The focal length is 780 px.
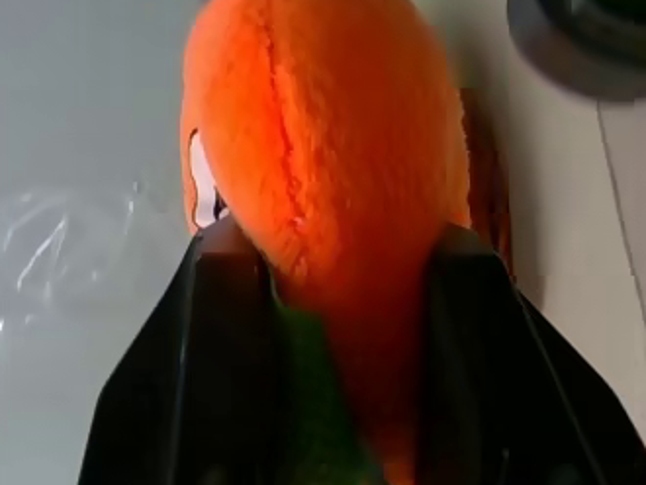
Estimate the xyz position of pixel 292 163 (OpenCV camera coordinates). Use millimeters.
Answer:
(-3, -7, 72)

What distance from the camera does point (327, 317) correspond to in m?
0.074

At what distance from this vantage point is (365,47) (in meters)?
0.074

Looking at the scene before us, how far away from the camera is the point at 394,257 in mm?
75

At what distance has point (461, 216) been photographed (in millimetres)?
83

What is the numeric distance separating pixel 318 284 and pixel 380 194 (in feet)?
0.034

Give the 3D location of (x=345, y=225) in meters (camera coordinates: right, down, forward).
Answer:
(0.002, -0.002, 0.073)

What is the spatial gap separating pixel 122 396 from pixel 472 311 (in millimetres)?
32

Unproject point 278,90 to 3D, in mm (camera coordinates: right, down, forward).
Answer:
(-4, -14, 72)

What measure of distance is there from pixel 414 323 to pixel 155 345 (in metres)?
0.025

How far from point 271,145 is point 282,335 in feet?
0.059

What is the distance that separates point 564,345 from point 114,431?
0.040m

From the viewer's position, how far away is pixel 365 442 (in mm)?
79

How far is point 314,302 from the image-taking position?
2.91 inches

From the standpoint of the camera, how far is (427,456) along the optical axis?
0.256 feet

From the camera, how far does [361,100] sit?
7.3 cm

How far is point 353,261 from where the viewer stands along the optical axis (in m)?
0.073
